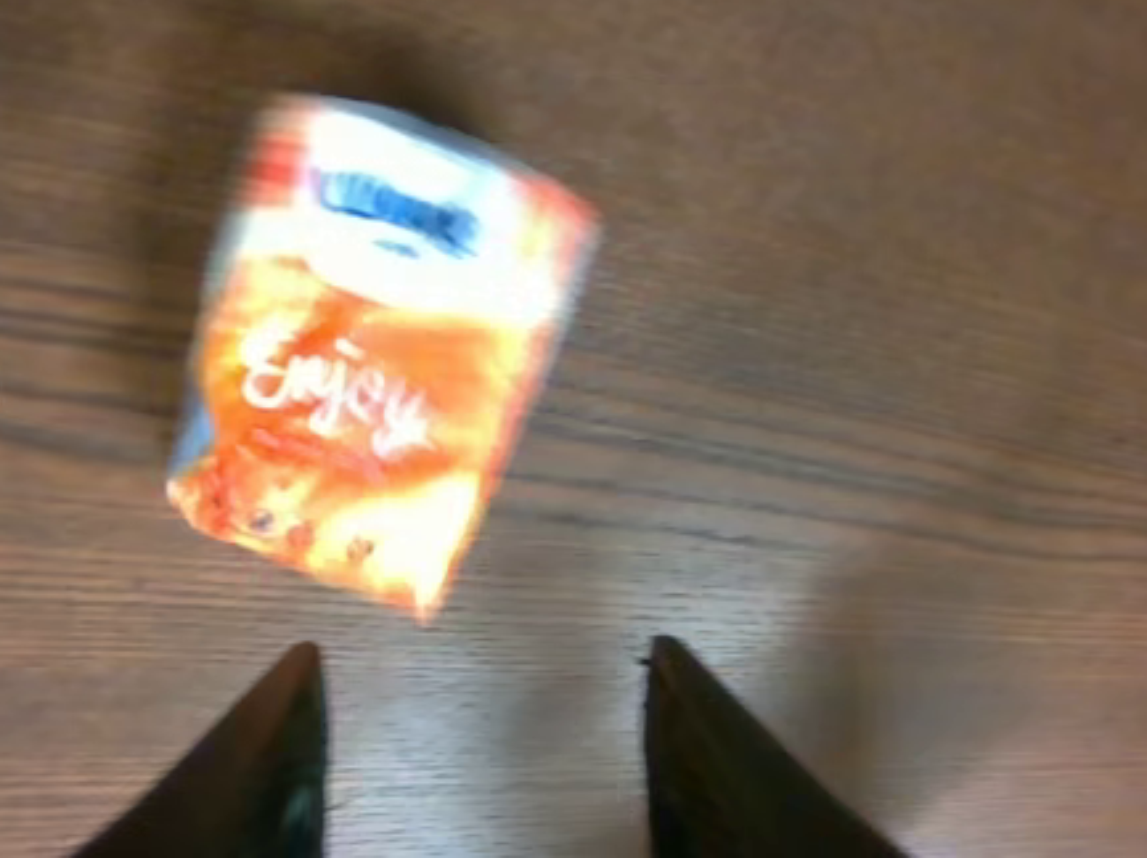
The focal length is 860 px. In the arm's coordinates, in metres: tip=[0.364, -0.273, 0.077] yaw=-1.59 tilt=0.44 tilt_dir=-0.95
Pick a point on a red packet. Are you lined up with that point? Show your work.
Red packet: at (403, 250)
Where the gripper would land: (371, 518)
Gap right in the picture ~ 0.006 m
Gap up in the picture ~ 0.045 m
Picture right, in the arm's axes = (cos(yaw), sin(yaw)) = (cos(-1.59), sin(-1.59)) = (-0.019, -1.000)
Picture up, in the arm's axes = (-sin(yaw), cos(yaw)) = (1.000, -0.019)
Move = gap right * picture right + gap up * picture up = 0.006 * (-0.019, -1.000) + 0.045 * (1.000, -0.019) = (0.045, -0.007) m
Goal = tip + move = (0.364, -0.273) + (0.045, -0.007) = (0.409, -0.280) m
Length of the move = sqrt(0.045**2 + (-0.007)**2) = 0.046 m
Lined up (within 0.02 m)? 0.046 >= 0.02, so no
